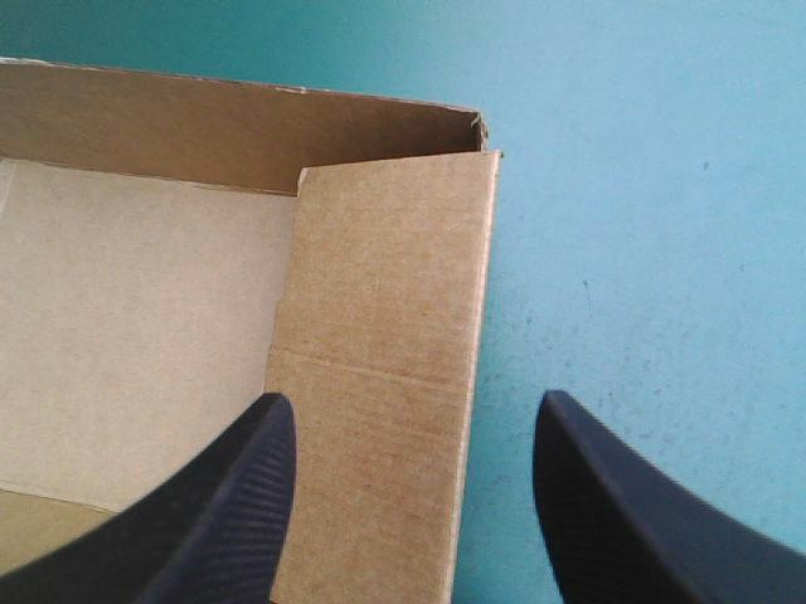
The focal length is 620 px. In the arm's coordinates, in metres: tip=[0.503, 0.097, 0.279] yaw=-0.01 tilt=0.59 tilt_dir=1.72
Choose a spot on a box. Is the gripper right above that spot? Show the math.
Box: at (217, 242)
Going straight down, the gripper lands at: (442, 423)
Gap right in the picture: about -0.126 m
Gap up in the picture: about 0.096 m
Picture right, in the arm's axes = (cos(yaw), sin(yaw)) = (cos(-0.01), sin(-0.01)) = (1.000, -0.010)
Picture up, in the arm's axes = (-sin(yaw), cos(yaw)) = (0.010, 1.000)
Move = gap right * picture right + gap up * picture up = -0.126 * (1.000, -0.010) + 0.096 * (0.010, 1.000) = (-0.125, 0.097) m
Target = tip + move = (0.503, 0.097) + (-0.125, 0.097) = (0.378, 0.194) m
Distance to move = sqrt((-0.125)^2 + 0.097^2) = 0.158 m
Lined up (within 0.02 m)? 0.158 >= 0.02, so no
